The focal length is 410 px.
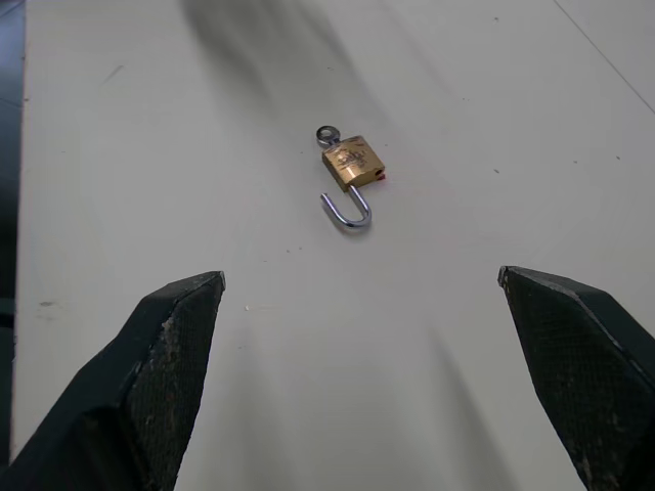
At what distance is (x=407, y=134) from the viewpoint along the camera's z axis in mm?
230

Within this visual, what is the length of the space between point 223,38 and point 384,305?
0.188 metres

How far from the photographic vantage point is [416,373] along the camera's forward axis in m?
0.164

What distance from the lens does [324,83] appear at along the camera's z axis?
24.0 centimetres

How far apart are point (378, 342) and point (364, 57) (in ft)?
0.603

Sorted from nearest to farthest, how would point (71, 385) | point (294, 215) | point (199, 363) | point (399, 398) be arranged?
1. point (71, 385)
2. point (199, 363)
3. point (399, 398)
4. point (294, 215)

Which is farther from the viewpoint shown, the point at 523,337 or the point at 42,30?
the point at 42,30

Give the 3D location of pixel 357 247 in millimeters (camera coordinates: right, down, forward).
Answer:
(16, 1, 189)

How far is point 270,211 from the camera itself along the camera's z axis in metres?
0.192

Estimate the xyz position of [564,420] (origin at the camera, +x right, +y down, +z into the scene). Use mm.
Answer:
(46, 33, 76)

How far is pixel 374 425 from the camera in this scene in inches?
5.89

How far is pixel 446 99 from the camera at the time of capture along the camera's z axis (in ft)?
0.819

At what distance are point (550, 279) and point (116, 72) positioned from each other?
0.764 ft

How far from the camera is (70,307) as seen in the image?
159 mm

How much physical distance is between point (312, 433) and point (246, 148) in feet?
0.454

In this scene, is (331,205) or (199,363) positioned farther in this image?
(331,205)

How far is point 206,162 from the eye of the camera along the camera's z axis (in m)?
0.199

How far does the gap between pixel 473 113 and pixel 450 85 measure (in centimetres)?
2.6

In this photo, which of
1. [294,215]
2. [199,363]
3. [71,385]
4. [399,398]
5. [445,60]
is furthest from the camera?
[445,60]

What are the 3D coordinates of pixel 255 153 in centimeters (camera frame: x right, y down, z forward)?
(-3.5, -4.7, 20.7)

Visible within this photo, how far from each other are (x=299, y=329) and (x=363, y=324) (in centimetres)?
2.8

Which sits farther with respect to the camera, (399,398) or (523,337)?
(399,398)

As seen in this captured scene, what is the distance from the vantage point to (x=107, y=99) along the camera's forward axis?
0.209 metres
